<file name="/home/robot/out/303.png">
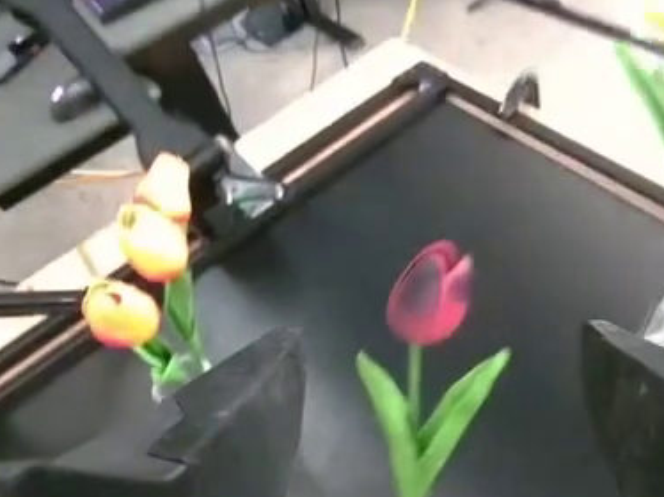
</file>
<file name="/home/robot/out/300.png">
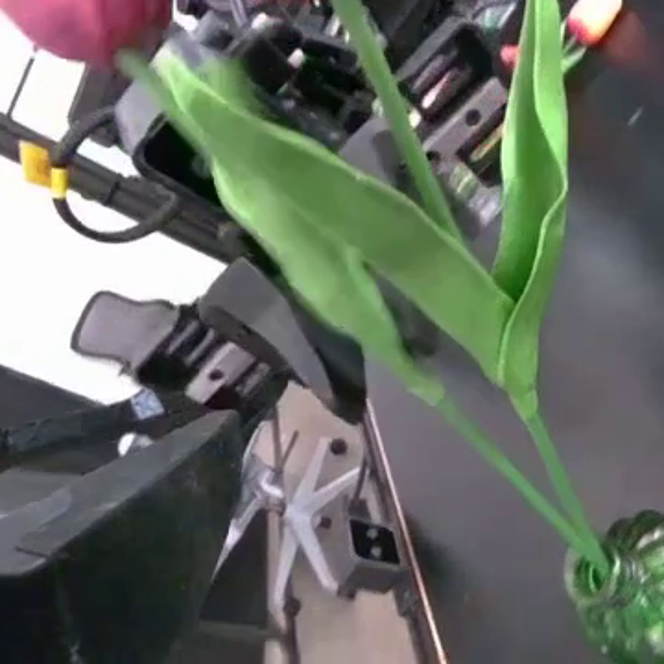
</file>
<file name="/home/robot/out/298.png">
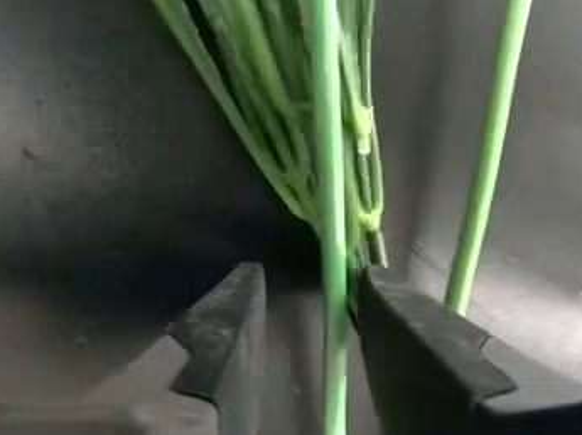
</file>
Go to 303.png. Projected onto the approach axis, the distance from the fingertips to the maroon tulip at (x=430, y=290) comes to 0.126 m.
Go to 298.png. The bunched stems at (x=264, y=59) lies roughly 0.048 m from the fingertips.
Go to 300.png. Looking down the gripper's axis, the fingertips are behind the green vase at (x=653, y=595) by 0.087 m.
